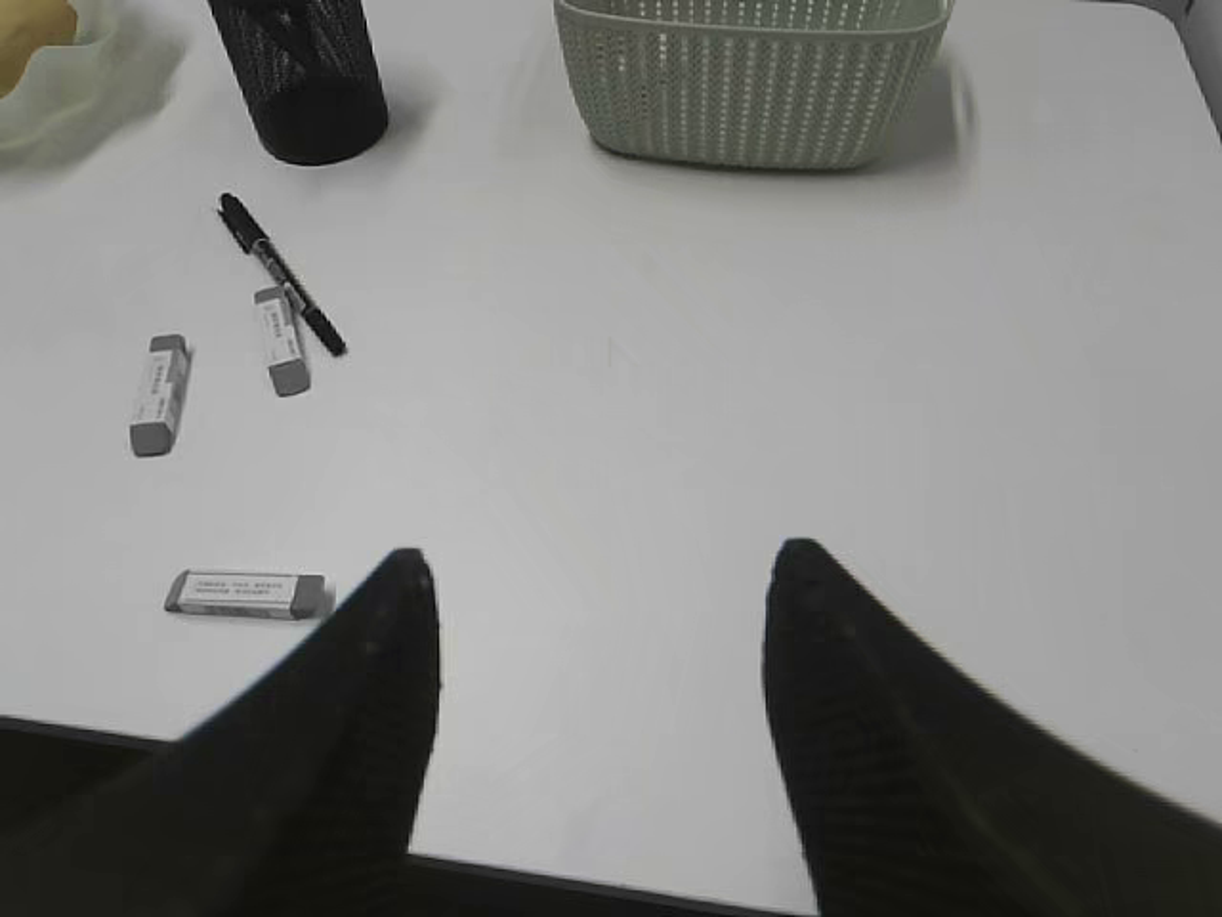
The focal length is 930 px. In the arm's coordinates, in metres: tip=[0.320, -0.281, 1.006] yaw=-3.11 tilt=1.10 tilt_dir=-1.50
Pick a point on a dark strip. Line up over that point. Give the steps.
Dark strip: at (77, 755)
Where the gripper would land: below the picture
Error right in the picture ≈ -0.200 m
Error up in the picture ≈ 0.064 m
Picture right, in the arm's axes = (cos(yaw), sin(yaw)) = (cos(-3.11), sin(-3.11)) = (-1.000, -0.032)
Picture up, in the arm's axes = (-sin(yaw), cos(yaw)) = (0.032, -1.000)
Move = error right × picture right + error up × picture up = -0.200 × (-1.000, -0.032) + 0.064 × (0.032, -1.000) = (0.202, -0.058) m
Goal = tip + move = (0.320, -0.281) + (0.202, -0.058) = (0.522, -0.339) m
Distance to move = √(0.202² + (-0.058)²) = 0.210 m
Lined up to begin with (within 0.02 m)? 0.210 ≥ 0.02, so no
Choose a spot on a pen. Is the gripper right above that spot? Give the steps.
Pen: at (281, 274)
Where the gripper would land: below the picture
Error right in the picture ≈ -0.169 m
Error up in the picture ≈ 0.294 m
Picture right, in the arm's axes = (cos(yaw), sin(yaw)) = (cos(-3.11), sin(-3.11)) = (-1.000, -0.032)
Picture up, in the arm's axes = (-sin(yaw), cos(yaw)) = (0.032, -1.000)
Move = error right × picture right + error up × picture up = -0.169 × (-1.000, -0.032) + 0.294 × (0.032, -1.000) = (0.178, -0.289) m
Goal = tip + move = (0.320, -0.281) + (0.178, -0.289) = (0.498, -0.570) m
Distance to move = √(0.178² + (-0.289)²) = 0.339 m
Lined up (within 0.02 m)? 0.339 ≥ 0.02, so no
